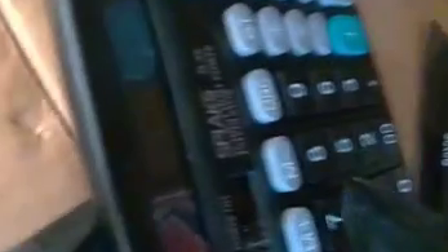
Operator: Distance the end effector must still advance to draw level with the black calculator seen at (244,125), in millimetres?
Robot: 6 mm
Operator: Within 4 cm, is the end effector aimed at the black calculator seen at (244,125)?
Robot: yes
